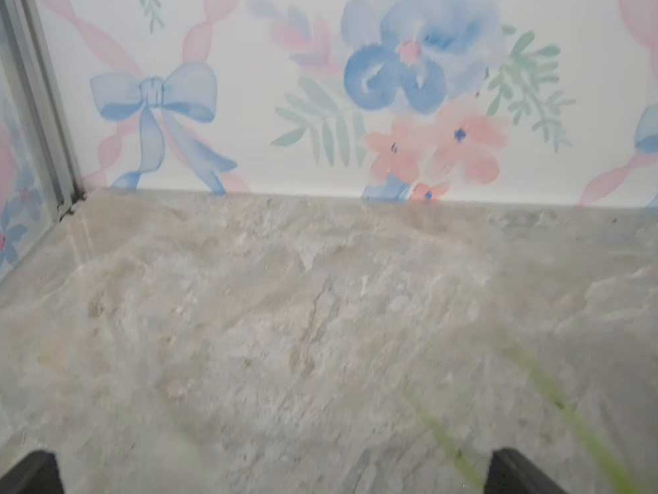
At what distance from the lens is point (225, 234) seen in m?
0.43

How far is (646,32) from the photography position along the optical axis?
0.43 meters

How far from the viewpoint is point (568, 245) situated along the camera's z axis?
43.7 centimetres

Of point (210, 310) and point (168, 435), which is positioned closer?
point (168, 435)

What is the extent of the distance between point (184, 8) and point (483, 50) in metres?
0.29

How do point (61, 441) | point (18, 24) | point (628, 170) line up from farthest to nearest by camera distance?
point (628, 170) → point (18, 24) → point (61, 441)

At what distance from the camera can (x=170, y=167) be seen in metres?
0.51

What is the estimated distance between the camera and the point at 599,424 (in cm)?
29.5

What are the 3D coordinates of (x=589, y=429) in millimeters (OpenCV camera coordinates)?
(152, 100, 292)

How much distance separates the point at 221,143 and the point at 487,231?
0.961 ft

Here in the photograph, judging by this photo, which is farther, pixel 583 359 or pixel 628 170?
pixel 628 170

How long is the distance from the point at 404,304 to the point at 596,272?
0.17 meters

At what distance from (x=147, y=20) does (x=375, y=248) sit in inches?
12.33

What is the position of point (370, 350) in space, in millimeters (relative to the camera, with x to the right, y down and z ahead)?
(26, 68, 326)

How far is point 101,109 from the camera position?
0.47 metres

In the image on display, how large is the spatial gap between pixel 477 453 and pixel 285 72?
353 mm

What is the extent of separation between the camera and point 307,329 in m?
0.34

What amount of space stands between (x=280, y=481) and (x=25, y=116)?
43.6cm

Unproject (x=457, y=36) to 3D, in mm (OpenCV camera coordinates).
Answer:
(121, -190, 433)

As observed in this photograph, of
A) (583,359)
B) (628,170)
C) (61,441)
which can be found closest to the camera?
(61,441)

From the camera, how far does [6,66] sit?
1.340ft

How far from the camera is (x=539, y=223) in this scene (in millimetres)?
464

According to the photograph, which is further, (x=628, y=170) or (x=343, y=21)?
(x=628, y=170)
